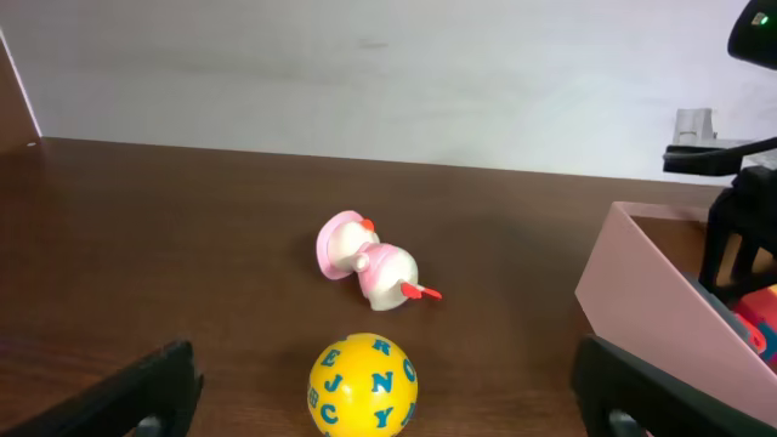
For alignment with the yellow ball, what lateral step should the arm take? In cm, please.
left by 1.5
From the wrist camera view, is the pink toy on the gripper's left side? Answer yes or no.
yes
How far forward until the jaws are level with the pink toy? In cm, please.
23.2
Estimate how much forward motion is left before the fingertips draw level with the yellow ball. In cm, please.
8.5
